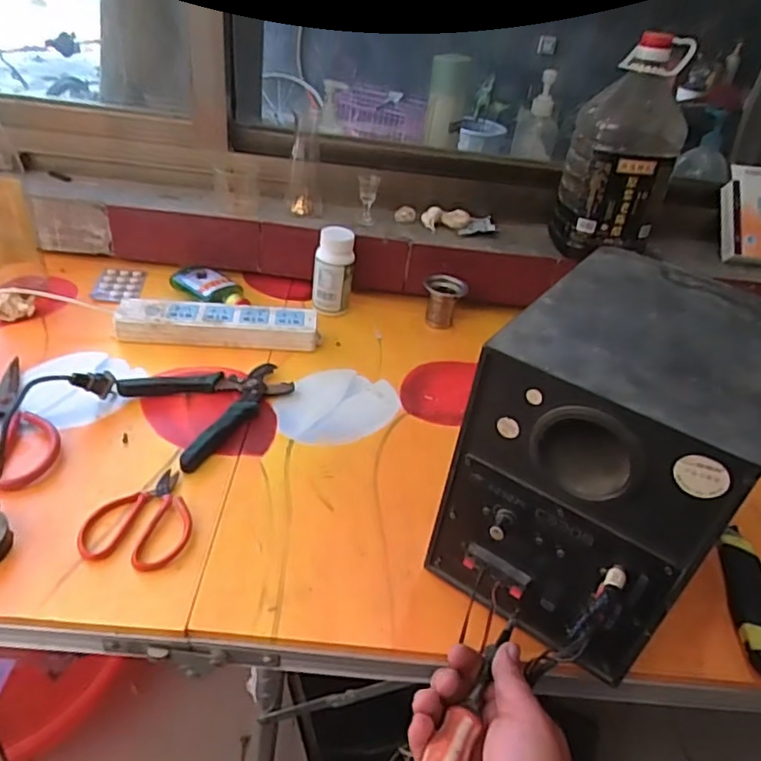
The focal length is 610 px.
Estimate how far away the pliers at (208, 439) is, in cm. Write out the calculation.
Edges: (182, 471), (292, 382)
Actual size parallel to the image plane ≈ 14.9 cm
Size in the image = √((292 − 182)² + (471 − 382)²) = 141 px
Distance from the camera = focal length × actual size ÷ size in the image = 610 × 14.9 ÷ 141 = 64.5 cm
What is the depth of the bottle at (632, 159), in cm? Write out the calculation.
Edges: (645, 31), (589, 253)
Actual size parallel to the image plane ≈ 28.8 cm
Size in the image = √((645 − 589)² + (253 − 31)²) = 229 px
Distance from the camera = focal length × actual size ÷ size in the image = 610 × 28.8 ÷ 229 = 76.7 cm
